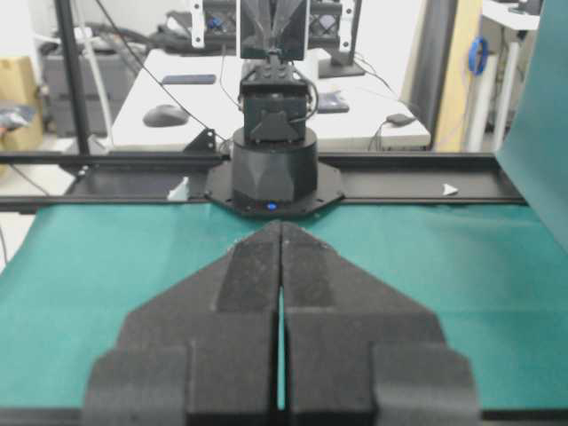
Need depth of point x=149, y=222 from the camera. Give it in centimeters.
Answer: Depth: 77 centimeters.
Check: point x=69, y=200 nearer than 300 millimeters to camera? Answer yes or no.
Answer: No.
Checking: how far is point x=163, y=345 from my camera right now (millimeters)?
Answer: Its depth is about 84 millimeters.
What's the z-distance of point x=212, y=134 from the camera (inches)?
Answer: About 38 inches from the camera.
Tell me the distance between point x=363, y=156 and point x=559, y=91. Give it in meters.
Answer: It comes to 0.32 meters.
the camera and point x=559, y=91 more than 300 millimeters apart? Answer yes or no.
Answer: Yes.
